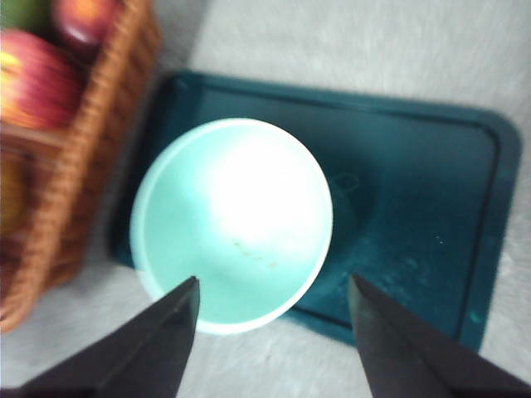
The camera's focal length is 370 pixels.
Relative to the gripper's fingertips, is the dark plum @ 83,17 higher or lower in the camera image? higher
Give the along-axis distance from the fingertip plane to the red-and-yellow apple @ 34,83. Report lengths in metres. 0.175
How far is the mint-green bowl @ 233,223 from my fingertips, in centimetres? 14.6
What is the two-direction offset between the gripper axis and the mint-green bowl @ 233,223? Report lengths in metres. 0.028 to the left / 0.041 down
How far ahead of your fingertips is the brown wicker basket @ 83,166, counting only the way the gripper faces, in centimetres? 14.0
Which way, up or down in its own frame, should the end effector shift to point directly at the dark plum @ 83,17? up
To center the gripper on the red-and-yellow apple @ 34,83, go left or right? left
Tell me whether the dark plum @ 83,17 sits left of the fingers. yes
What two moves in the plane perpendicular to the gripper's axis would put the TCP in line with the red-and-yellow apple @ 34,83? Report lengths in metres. 0.170 to the left / 0.052 up
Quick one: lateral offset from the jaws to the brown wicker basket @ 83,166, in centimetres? 12.8 to the left
